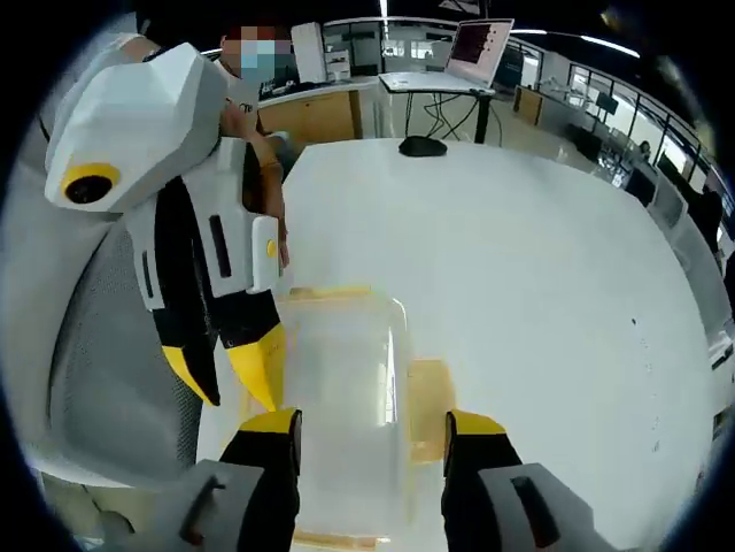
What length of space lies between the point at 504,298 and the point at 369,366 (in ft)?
0.545

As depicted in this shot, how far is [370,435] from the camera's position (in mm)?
182

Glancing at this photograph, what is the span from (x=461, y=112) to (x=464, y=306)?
319.6 centimetres

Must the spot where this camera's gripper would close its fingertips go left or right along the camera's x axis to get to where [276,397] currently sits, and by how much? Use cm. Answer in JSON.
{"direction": "left", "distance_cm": 5.7}

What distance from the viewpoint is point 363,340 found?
0.230 meters

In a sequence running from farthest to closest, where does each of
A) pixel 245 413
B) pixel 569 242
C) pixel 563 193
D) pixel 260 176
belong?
pixel 563 193
pixel 569 242
pixel 245 413
pixel 260 176

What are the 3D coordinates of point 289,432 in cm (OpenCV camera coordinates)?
(-3.0, 5.2, 7.8)

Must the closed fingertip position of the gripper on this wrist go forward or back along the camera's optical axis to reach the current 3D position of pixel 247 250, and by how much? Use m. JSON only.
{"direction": "back", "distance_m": 0.042}

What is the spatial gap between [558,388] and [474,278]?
158 mm

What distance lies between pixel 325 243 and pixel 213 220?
228 mm

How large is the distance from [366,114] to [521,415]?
6.388 ft

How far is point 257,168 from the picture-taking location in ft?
0.308

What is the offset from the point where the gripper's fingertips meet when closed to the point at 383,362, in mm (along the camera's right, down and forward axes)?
(1, 8, 89)

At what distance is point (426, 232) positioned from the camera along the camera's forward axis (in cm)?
30.3

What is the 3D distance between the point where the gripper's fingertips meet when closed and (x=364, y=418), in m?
0.083

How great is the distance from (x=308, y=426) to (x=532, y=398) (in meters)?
0.213

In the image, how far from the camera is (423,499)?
0.145 metres

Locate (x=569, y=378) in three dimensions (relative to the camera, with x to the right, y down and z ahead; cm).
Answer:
(21.4, 9.0, 18.2)

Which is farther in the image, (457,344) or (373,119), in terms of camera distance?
(373,119)

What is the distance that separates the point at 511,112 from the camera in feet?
10.388

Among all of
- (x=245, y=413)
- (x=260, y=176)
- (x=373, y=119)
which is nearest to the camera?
(x=260, y=176)

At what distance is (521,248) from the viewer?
280 millimetres

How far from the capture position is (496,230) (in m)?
0.300

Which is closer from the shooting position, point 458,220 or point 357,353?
point 357,353

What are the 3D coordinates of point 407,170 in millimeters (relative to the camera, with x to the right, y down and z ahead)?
(69, -225, 397)

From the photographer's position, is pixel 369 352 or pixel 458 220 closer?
pixel 369 352

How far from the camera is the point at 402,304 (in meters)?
0.249
